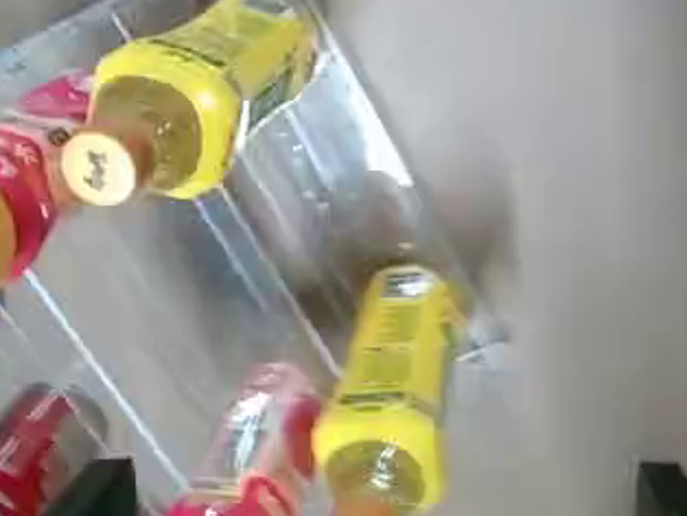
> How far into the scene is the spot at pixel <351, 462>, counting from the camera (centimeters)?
It's 40.4 centimeters away.
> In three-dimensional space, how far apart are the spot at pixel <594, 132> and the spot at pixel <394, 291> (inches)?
It comes to 6.1 inches.
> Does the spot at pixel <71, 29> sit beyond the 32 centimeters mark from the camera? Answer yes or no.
yes
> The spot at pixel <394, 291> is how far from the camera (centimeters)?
Somewhere near 52.3 centimeters.
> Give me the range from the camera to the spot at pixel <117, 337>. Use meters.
It's roughly 0.631 meters from the lens.
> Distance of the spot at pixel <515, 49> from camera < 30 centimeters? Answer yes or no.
no
